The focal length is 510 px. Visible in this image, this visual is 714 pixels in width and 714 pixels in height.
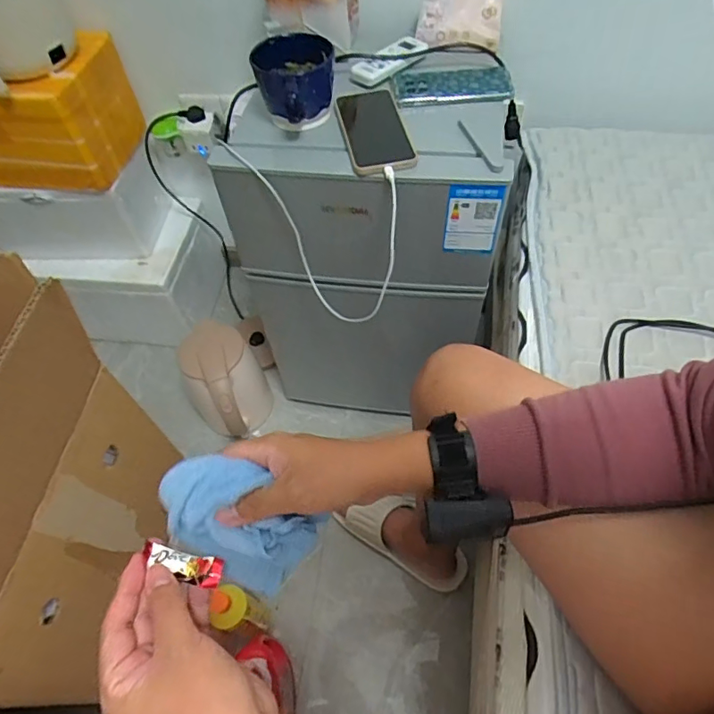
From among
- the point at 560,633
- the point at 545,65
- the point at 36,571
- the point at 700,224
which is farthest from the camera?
the point at 545,65

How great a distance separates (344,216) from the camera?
679 mm

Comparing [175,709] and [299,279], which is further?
[299,279]

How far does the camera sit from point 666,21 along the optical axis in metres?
0.922

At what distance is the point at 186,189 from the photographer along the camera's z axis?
1.192 m

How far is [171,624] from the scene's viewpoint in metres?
0.340

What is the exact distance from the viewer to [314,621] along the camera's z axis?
91.8cm

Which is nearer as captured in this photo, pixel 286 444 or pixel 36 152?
pixel 286 444

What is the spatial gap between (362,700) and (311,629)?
140 mm

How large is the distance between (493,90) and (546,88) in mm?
405

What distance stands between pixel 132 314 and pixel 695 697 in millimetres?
1222

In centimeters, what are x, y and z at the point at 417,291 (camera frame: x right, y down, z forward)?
(9.2, -10.0, 77.6)

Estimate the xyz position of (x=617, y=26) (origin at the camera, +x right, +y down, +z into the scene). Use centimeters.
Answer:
(46.8, -59.5, 91.4)

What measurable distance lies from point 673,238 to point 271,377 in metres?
0.817

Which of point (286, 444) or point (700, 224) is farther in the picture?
point (700, 224)

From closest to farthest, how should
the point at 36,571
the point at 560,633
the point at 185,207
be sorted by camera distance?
the point at 36,571 → the point at 560,633 → the point at 185,207

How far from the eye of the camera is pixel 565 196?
0.779m

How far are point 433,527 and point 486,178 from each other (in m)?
0.415

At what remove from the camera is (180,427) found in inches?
45.31

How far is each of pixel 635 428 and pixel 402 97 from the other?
0.543 meters

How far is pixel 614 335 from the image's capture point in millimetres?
658

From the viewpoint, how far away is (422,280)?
759 mm

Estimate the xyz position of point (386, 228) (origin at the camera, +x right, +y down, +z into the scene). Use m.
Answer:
(0.041, -0.174, 0.688)
